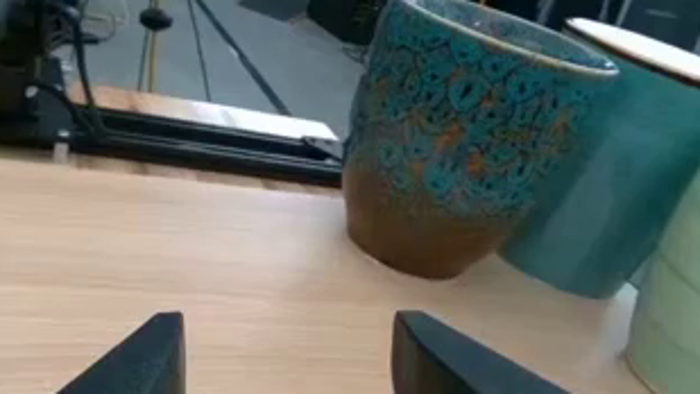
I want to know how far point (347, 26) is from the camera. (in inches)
Around 171.8 inches
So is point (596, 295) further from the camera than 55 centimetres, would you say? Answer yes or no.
No
